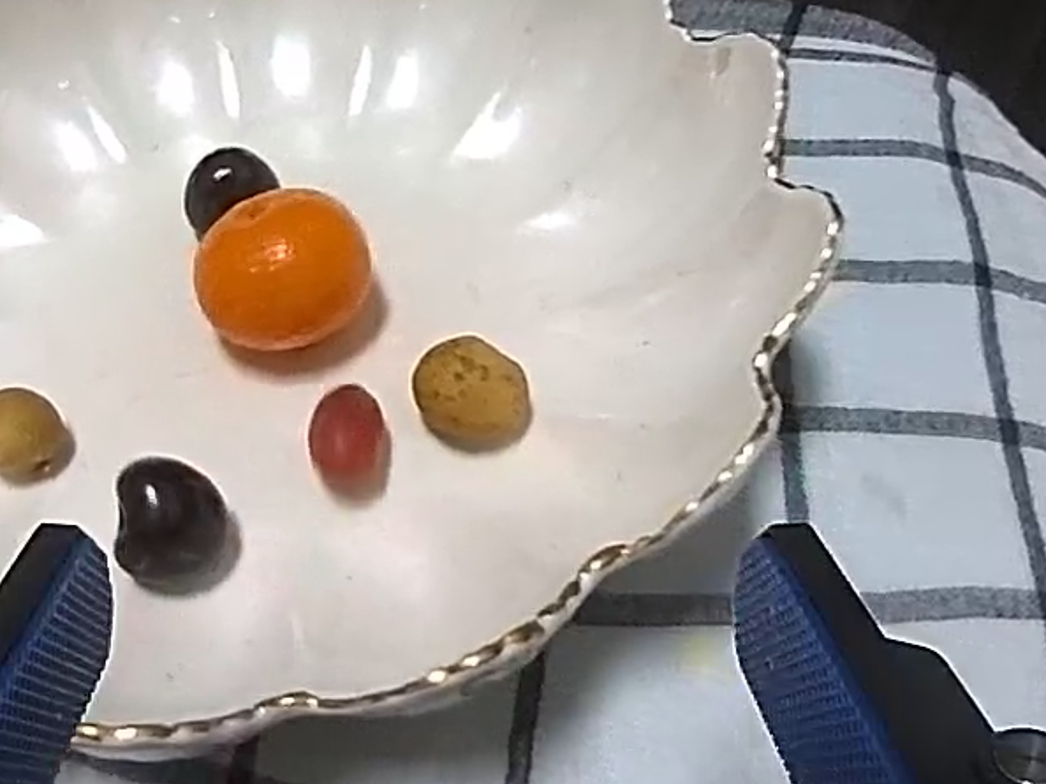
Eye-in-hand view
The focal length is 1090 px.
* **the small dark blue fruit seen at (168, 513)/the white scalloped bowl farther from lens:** white scalloped bowl
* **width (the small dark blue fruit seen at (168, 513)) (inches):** 1.0
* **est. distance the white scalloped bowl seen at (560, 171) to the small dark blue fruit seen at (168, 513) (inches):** 6.1
